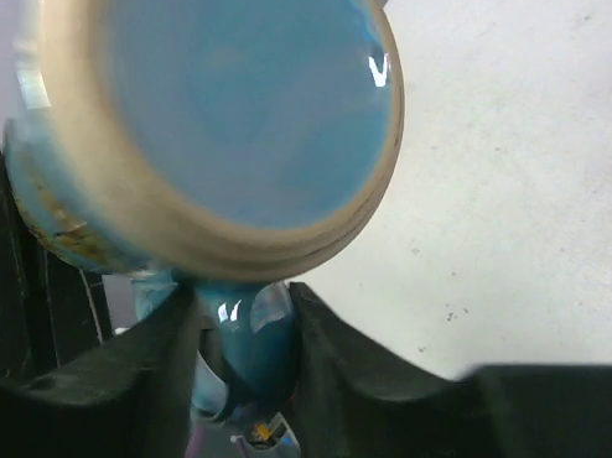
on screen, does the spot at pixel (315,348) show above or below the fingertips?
Below.
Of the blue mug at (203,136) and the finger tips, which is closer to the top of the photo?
The blue mug at (203,136).
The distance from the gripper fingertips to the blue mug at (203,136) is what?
69 millimetres.
